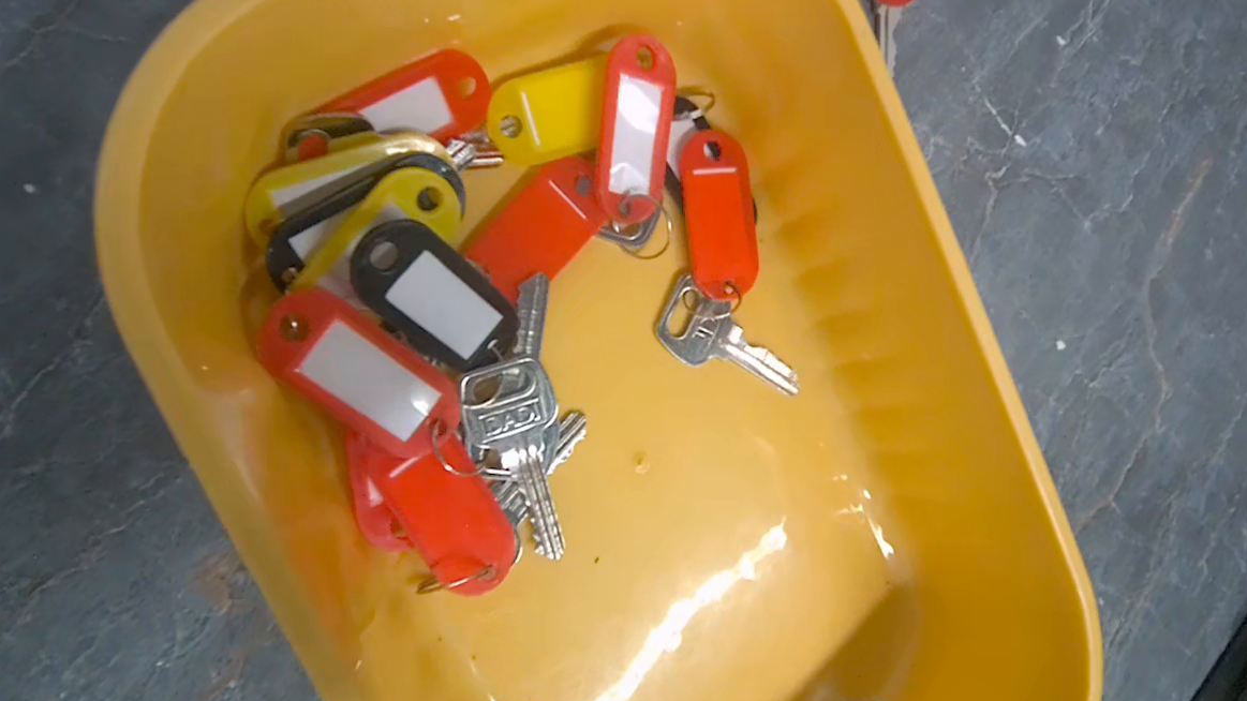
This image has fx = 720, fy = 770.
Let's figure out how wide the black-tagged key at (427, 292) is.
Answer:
2.3 centimetres
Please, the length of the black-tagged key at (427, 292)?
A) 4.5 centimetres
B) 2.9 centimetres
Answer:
A
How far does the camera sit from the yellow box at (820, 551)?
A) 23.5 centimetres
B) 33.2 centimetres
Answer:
A
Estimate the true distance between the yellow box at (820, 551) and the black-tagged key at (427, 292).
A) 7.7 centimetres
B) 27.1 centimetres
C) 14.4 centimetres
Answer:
C
